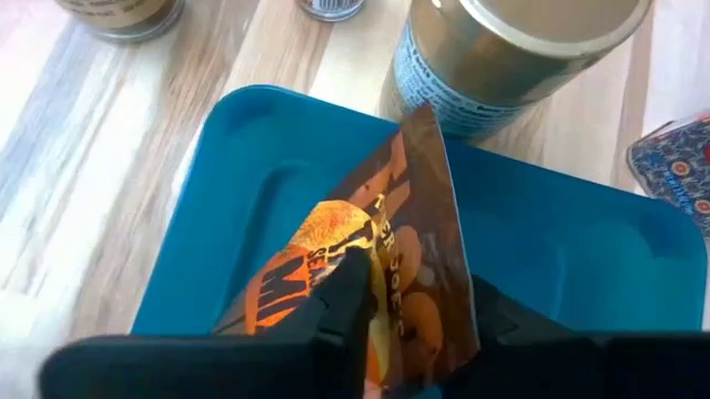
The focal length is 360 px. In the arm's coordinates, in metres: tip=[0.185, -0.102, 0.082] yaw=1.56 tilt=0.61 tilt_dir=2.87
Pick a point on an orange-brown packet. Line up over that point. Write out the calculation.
Orange-brown packet: at (378, 267)
Where the gripper would land: (391, 266)
Gap right in the image ≈ -0.007 m
Gap up in the image ≈ -0.001 m
Image right, in the arm's axes = (cos(yaw), sin(yaw)) = (cos(1.56), sin(1.56)) = (0.011, 1.000)
Image up, in the arm's axes = (-sin(yaw), cos(yaw)) = (-1.000, 0.011)
Move = gap right · image right + gap up · image up = -0.007 · (0.011, 1.000) + (-0.001) · (-1.000, 0.011) = (0.001, -0.007) m
New position = tip + move = (0.185, -0.102) + (0.001, -0.007) = (0.186, -0.109) m
Length of the move = √(0.001² + (-0.007)²) = 0.007 m
Lined up before moving (within 0.02 m)? 0.007 < 0.02, so yes
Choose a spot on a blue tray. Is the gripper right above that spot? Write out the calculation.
Blue tray: at (578, 255)
Where the gripper would land: (391, 266)
Gap right in the image ≈ 0.123 m
Gap up in the image ≈ 0.010 m
Image right, in the arm's axes = (cos(yaw), sin(yaw)) = (cos(1.56), sin(1.56)) = (0.011, 1.000)
Image up, in the arm's axes = (-sin(yaw), cos(yaw)) = (-1.000, 0.011)
Move = gap right · image right + gap up · image up = 0.123 · (0.011, 1.000) + 0.010 · (-1.000, 0.011) = (-0.009, 0.123) m
New position = tip + move = (0.185, -0.102) + (-0.009, 0.123) = (0.176, 0.021) m
Length of the move = √((-0.009)² + 0.123²) = 0.123 m
Lined up (within 0.02 m)? 0.123 ≥ 0.02, so no
